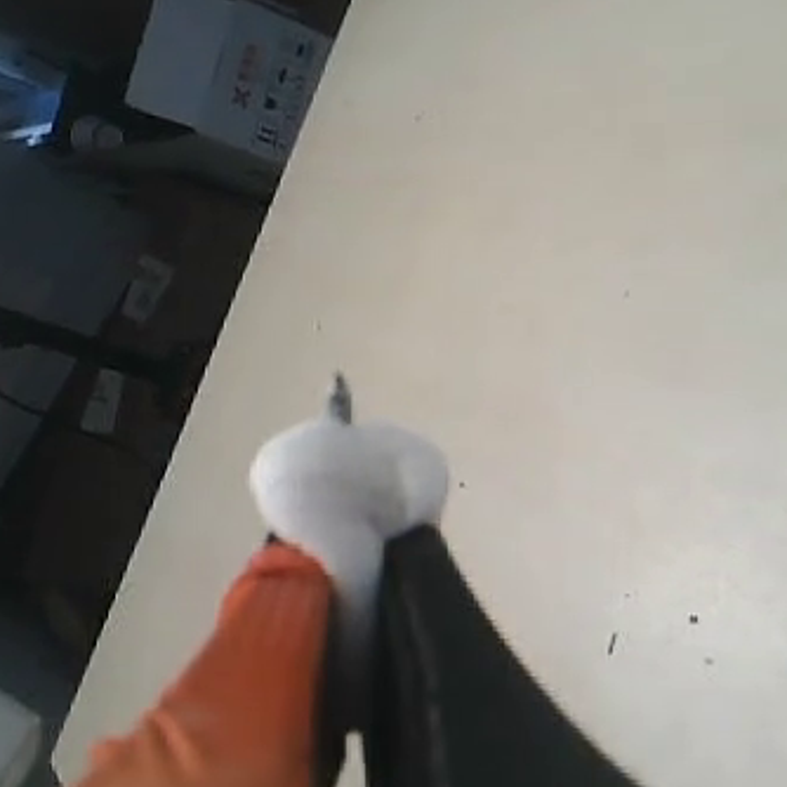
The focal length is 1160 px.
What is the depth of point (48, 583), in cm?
185.8
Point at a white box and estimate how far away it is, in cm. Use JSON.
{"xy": [227, 67], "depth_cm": 165.6}
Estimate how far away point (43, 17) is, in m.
1.984
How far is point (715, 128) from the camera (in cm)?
51.8
